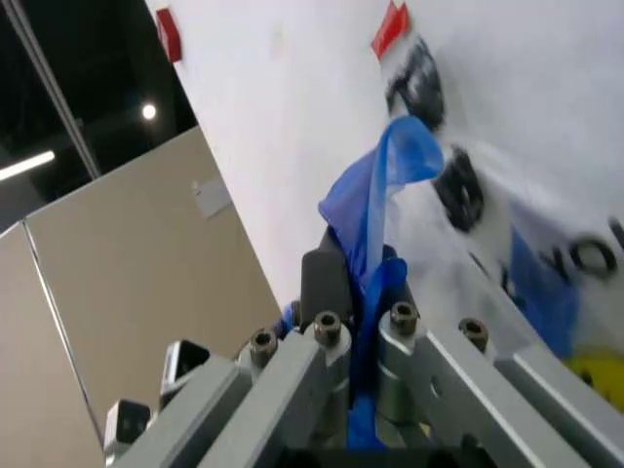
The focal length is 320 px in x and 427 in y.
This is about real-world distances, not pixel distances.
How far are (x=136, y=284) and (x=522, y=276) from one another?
7.664ft

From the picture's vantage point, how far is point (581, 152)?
25.1cm

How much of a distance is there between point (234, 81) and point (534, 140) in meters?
0.650

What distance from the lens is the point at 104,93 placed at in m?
4.068

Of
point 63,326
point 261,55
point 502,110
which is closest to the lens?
point 502,110

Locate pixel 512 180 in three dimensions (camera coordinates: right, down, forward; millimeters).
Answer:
(190, -37, 291)

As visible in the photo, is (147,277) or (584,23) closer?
(584,23)

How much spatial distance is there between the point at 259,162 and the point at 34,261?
208.7cm

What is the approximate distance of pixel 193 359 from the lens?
345 mm

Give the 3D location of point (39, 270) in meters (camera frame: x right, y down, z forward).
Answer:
(-1.736, 0.177, 2.030)

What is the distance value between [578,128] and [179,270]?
2.333 meters

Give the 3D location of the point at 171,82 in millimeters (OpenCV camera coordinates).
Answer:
(-1846, -1539, 4264)

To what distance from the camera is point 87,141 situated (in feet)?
13.423

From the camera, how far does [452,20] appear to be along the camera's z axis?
0.993 feet

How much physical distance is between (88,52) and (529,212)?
4.624 metres

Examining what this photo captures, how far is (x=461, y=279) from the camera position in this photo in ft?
1.117

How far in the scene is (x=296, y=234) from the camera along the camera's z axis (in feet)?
2.461

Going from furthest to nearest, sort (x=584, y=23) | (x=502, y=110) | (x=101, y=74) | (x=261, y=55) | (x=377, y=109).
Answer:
(x=101, y=74) > (x=261, y=55) > (x=377, y=109) > (x=502, y=110) > (x=584, y=23)

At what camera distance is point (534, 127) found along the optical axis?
0.273 meters

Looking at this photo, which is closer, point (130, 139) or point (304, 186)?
point (304, 186)

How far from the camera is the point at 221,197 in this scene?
244.7 centimetres

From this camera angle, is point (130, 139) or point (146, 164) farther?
point (130, 139)

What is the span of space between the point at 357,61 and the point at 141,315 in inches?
85.82
